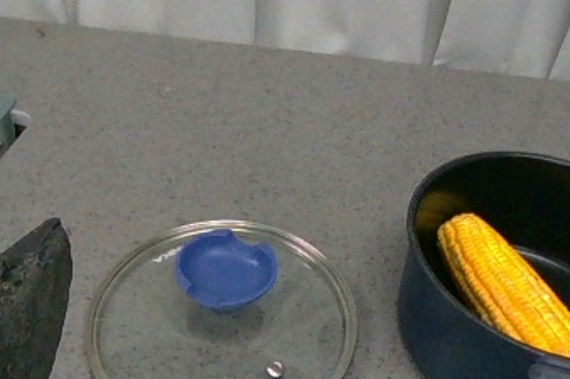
The gripper's vertical error to the lid @ (204, 371), expressed in its own frame, is 10.1 inches down.
The lateral correction needed for the lid @ (204, 371) is to the left.
Depth-wise, along the approach, the lid @ (204, 371) lies in front of the fingers by 7.4 inches.
